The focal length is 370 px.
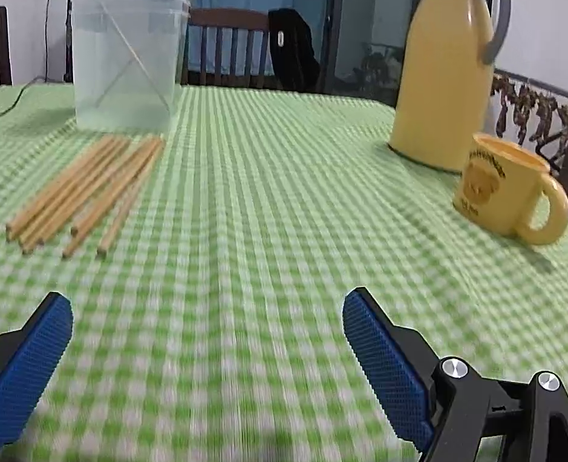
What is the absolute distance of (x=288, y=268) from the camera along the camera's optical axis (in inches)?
9.43

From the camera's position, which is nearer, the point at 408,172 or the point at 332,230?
the point at 332,230

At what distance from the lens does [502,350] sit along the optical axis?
18.6 cm

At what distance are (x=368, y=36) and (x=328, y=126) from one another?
1.99m

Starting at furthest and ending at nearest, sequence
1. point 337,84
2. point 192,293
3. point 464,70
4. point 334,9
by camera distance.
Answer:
point 337,84 → point 334,9 → point 464,70 → point 192,293

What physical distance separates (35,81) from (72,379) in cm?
198.6

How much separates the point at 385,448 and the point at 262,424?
5.4cm

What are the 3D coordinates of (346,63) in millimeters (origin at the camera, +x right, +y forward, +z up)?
(450, 2258, 1071)

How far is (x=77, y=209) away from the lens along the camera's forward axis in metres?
0.25

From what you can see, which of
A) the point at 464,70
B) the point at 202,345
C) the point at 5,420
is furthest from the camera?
the point at 464,70

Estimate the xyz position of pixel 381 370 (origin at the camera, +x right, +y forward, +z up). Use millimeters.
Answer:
(28, 94, -38)

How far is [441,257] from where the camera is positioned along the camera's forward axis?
0.26 m

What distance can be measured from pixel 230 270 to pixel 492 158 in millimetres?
270

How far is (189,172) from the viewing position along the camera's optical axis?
1.131ft

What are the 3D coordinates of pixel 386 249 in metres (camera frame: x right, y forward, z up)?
(0.079, 0.280, -0.015)

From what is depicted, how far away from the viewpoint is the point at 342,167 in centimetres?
42.3

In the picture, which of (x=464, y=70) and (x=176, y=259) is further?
(x=464, y=70)

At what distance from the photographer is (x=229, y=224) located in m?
0.27

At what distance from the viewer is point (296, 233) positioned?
11.05 inches

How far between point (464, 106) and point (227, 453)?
0.48 meters

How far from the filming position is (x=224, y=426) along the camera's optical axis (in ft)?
0.43

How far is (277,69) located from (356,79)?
127.9cm

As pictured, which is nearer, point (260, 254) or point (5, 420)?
point (5, 420)
